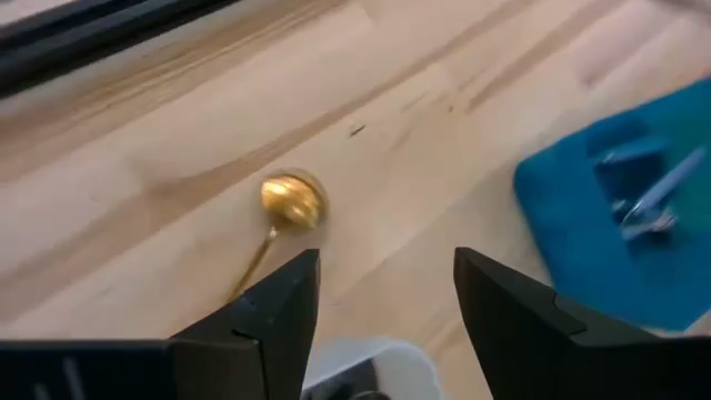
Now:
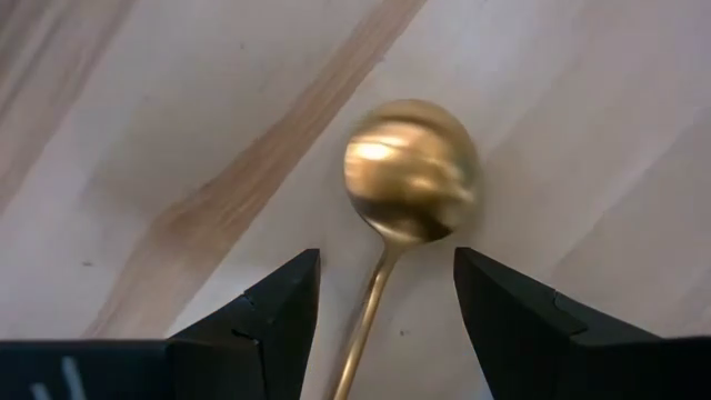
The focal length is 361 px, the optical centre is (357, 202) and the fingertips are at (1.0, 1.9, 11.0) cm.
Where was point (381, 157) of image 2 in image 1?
[281, 191]
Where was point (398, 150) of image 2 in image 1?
[291, 191]
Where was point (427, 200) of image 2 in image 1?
[298, 218]
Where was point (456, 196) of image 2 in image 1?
[313, 221]
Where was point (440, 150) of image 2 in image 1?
[311, 199]
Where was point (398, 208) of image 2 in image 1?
[282, 217]
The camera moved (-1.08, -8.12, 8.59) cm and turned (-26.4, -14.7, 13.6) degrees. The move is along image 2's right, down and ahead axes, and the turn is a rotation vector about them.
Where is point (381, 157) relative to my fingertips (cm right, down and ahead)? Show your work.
Match in image 1: (281, 191)
Lens distortion: small
Corrected for the turn = (281, 191) rotated by (26.4, 14.7, -13.6) degrees = (350, 22)
Shift in y = 22 - 157 = -135 px
Pixels from centre = 22 - 202 = -180 px
Depth = (focal length × move down - pixels from centre × move ahead) / shift = (361 × (-8.12) - (-180) × 8.59) / (-135) = (-2931.32 - (-1546.2)) / (-135) = -1385.12 / (-135) = 10.3 cm
Right of the camera = (x - centre x) × depth / focal length = (381 - 357) × 10.3 / 361 = 0.7 cm
Down from the camera = (y - centre y) × depth / focal length = (157 - 202) × 10.3 / 361 = -1.3 cm
From the fingertips = (right, down, depth) - fingertips = (0.7, -1.3, 10.3) - (1.0, 1.9, 11.0) = (-0.3, -3.2, -0.7) cm
Between the fingers? no
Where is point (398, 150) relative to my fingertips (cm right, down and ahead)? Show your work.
Match in image 1: (291, 191)
Lens distortion: small
Corrected for the turn = (291, 191) rotated by (26.4, 14.7, -13.6) degrees = (360, 18)
Shift in y = 18 - 150 = -132 px
Pixels from centre = 18 - 202 = -184 px
Depth = (focal length × move down - pixels from centre × move ahead) / shift = (361 × (-8.12) - (-184) × 8.59) / (-132) = (-2931.32 - (-1580.56)) / (-132) = -1350.76 / (-132) = 10.2 cm
Right of the camera = (x - centre x) × depth / focal length = (398 - 357) × 10.2 / 361 = 1.2 cm
Down from the camera = (y - centre y) × depth / focal length = (150 - 202) × 10.2 / 361 = -1.5 cm
From the fingertips = (right, down, depth) - fingertips = (1.2, -1.5, 10.2) - (1.0, 1.9, 11.0) = (0.2, -3.4, -0.8) cm
Between the fingers? no
